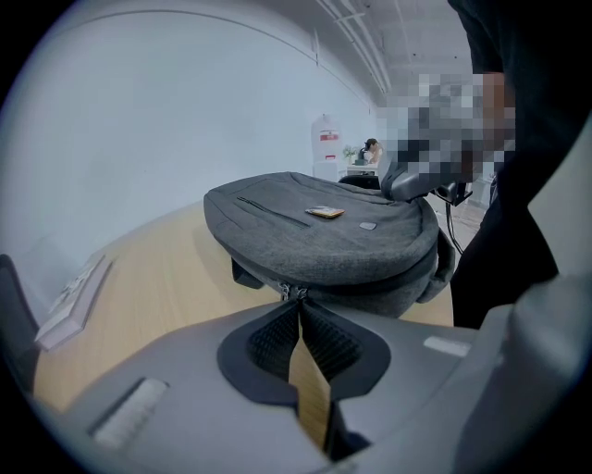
- closer: the surface at [203, 300] or the surface at [246, 143]: surface at [203, 300]
- true distance the surface at [339, 268] to the surface at [321, 194] (mm): 239
- the surface at [244, 319] depth (mm): 70
- dist the surface at [244, 319] to the surface at [203, 300] (mm): 109
- the surface at [335, 209]–the surface at [246, 143] distance (mm): 902
- further back: the surface at [357, 118] or the surface at [321, 194]: surface at [357, 118]
- sensor-to-surface at [339, 268] distance (mm): 105
- the surface at [335, 209] observed depth (mm): 245
